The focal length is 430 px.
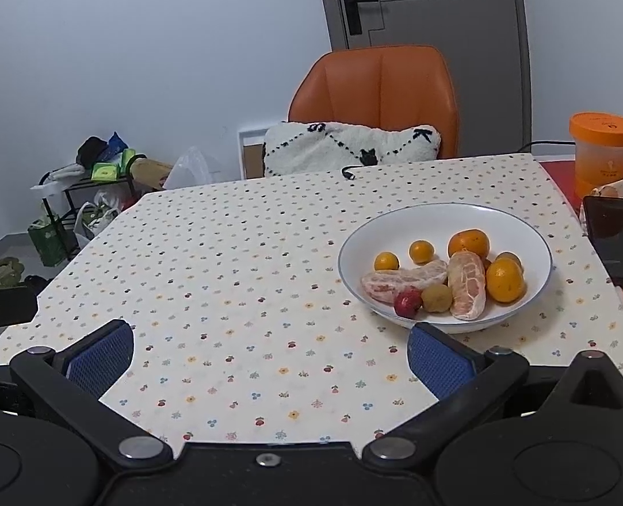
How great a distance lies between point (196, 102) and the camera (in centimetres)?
189.5

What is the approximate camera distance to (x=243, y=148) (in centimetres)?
195.7

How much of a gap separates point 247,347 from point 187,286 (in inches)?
5.62

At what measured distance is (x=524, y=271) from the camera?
38.1cm

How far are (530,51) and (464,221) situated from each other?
1.606m

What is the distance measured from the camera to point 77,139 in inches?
80.53

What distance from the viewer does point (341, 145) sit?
1.044 meters

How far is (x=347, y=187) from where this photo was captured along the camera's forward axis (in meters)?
0.658

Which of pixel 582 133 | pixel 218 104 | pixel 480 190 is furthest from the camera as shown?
pixel 218 104

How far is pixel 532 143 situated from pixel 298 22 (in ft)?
3.881

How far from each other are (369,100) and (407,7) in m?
0.818

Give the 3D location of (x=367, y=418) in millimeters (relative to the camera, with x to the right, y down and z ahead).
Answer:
(42, 121, 297)

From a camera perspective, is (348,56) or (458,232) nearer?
(458,232)

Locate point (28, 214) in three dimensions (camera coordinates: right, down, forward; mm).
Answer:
(-1823, -226, 2342)

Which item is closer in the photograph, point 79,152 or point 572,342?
point 572,342

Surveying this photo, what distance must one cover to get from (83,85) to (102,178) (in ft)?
1.752

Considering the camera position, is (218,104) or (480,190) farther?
(218,104)

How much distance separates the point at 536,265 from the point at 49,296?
58.3cm

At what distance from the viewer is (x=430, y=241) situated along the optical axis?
0.466 metres

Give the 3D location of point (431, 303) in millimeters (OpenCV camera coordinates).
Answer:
(105, 45, 365)

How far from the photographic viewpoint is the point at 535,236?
0.391 m

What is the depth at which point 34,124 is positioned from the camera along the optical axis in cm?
201.4

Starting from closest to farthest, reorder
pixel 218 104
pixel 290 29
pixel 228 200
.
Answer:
pixel 228 200, pixel 290 29, pixel 218 104
